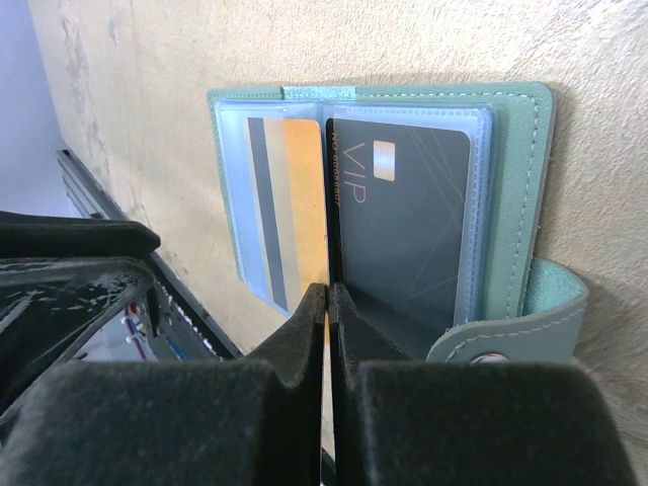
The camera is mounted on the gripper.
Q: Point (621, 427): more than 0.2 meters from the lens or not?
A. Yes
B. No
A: B
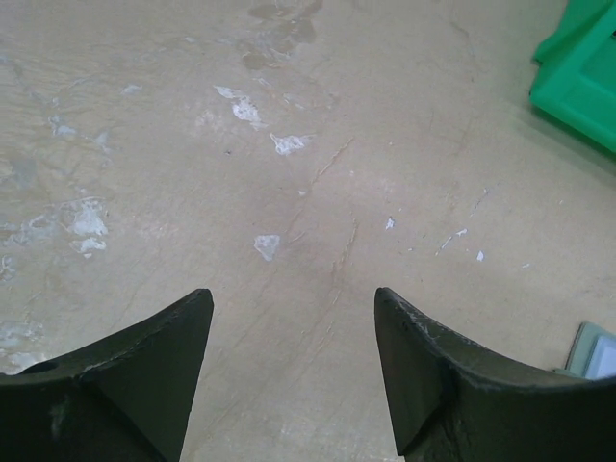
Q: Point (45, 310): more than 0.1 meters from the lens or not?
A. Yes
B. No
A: A
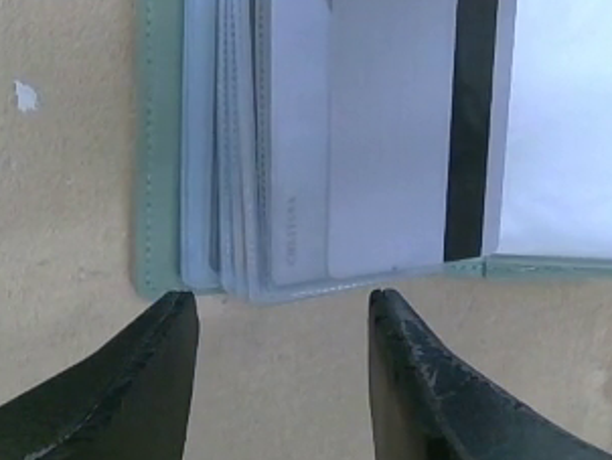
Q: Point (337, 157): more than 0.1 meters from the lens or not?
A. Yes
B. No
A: A
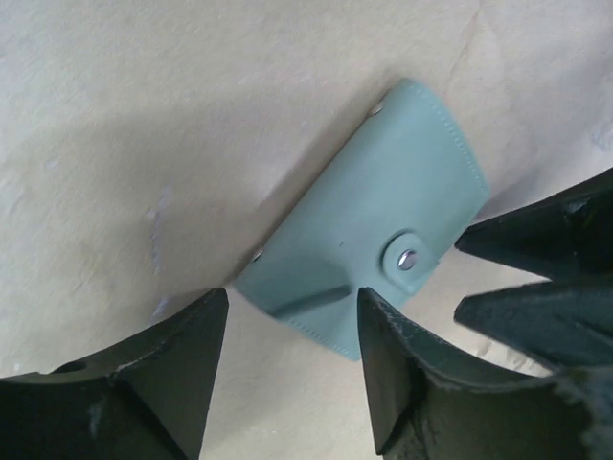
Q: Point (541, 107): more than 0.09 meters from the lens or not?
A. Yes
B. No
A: A
